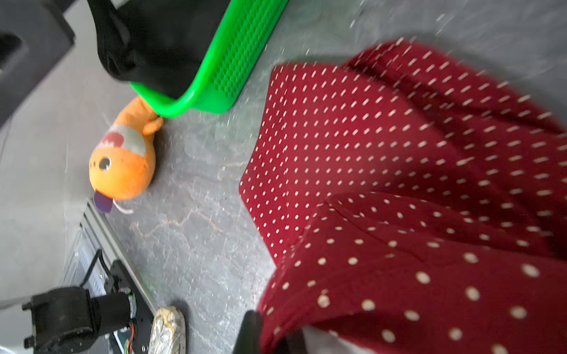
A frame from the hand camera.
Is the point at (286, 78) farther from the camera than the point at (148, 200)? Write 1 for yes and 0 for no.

0

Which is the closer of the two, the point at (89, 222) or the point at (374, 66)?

the point at (374, 66)

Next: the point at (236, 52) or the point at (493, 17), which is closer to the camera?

the point at (493, 17)

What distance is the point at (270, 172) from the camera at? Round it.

30 cm

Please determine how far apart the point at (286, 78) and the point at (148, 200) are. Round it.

34 cm

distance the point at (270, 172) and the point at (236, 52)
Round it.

15 cm

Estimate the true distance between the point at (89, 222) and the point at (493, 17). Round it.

78 cm

